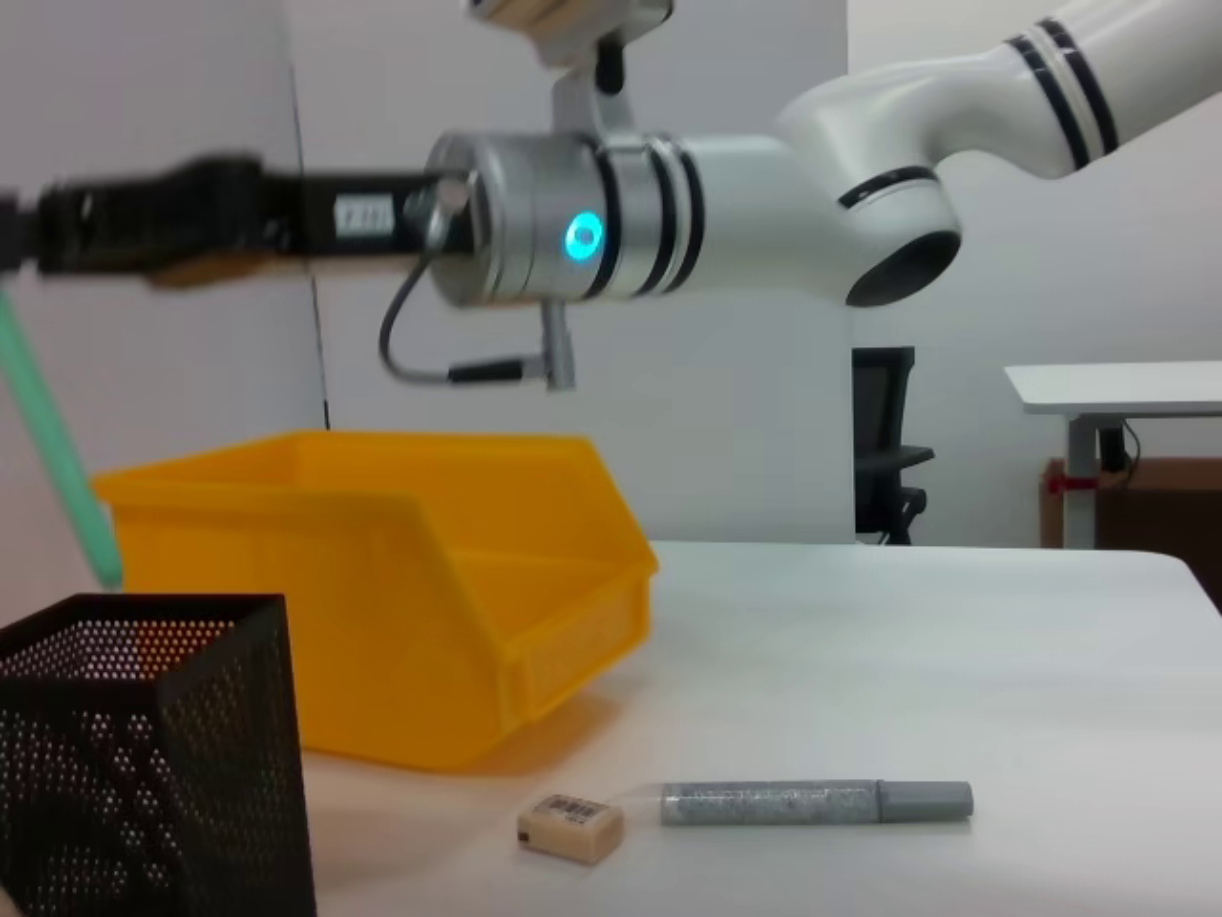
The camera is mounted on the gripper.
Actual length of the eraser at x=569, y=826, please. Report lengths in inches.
About 1.5 in
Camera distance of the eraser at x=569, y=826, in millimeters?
About 404 mm
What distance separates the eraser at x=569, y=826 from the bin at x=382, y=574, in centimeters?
About 12.1 cm
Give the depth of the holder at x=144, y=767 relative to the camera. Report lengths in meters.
About 0.293 m
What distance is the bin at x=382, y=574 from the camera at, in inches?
About 17.9 in
